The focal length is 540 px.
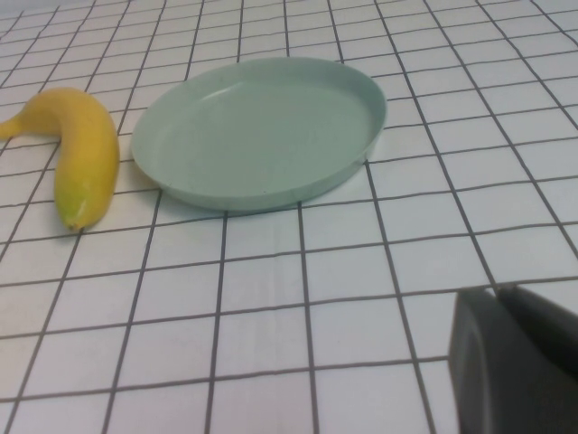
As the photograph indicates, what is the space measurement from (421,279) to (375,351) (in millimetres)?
49

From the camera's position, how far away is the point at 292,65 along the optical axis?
0.436 meters

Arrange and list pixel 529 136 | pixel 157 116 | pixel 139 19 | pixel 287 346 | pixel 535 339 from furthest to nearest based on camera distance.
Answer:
1. pixel 139 19
2. pixel 157 116
3. pixel 529 136
4. pixel 287 346
5. pixel 535 339

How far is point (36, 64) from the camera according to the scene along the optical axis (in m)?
0.541

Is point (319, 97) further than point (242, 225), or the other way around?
point (319, 97)

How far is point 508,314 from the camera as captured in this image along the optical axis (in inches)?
3.95

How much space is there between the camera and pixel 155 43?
535 millimetres

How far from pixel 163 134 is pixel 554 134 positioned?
26.7 centimetres

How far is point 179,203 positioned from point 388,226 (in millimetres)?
134

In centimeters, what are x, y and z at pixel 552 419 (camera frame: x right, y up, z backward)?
(3.4, -2.5, -6.8)

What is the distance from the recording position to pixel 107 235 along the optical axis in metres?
0.336

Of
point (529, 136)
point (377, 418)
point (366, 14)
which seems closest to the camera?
point (377, 418)

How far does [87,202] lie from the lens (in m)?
0.329

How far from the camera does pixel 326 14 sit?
0.531 metres

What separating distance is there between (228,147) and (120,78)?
17.2cm

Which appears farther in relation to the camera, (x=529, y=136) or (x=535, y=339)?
(x=529, y=136)

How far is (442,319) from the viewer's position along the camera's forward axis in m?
0.259

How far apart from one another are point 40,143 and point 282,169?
20.2 centimetres

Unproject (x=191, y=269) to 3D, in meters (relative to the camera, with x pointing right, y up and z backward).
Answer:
(-0.050, -0.026, -0.305)

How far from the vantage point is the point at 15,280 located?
0.318 m

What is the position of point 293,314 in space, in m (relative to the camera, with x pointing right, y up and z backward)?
(0.006, -0.046, -0.273)

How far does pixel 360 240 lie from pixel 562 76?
21.9 cm

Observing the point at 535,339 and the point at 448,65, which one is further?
the point at 448,65
